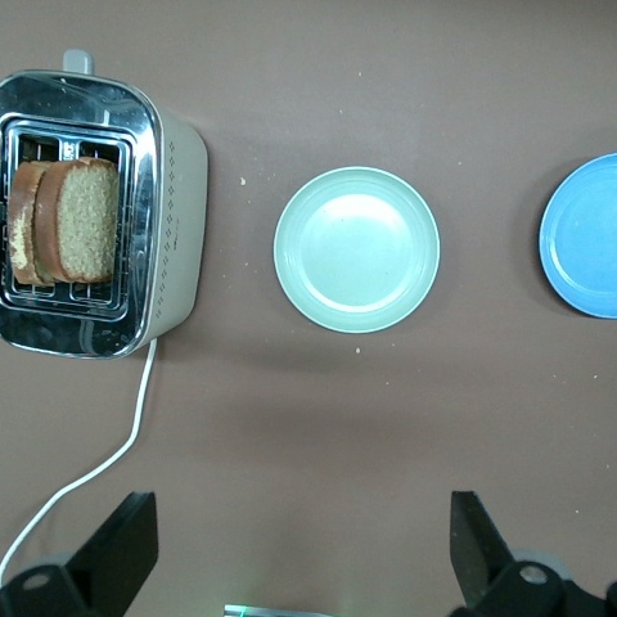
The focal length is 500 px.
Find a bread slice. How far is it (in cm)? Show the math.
Pixel: (77, 199)
Opposite edges: (73, 282), (78, 159)
Apparent span = sqrt((78 - 73)^2 + (282 - 159)^2) = 123 px
Actual span ≈ 10.3 cm
Distance = focal length * actual span / apparent span = 500 * 10.3 / 123 = 41.9 cm
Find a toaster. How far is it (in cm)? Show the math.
Pixel: (68, 115)
Opposite edges: (85, 356), (99, 77)
Apparent span = sqrt((99 - 85)^2 + (356 - 77)^2) = 279 px
Actual span ≈ 24.5 cm
Distance = focal length * actual span / apparent span = 500 * 24.5 / 279 = 43.9 cm
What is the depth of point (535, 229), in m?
0.62
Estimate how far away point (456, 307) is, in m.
0.63
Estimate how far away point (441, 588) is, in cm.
70.0
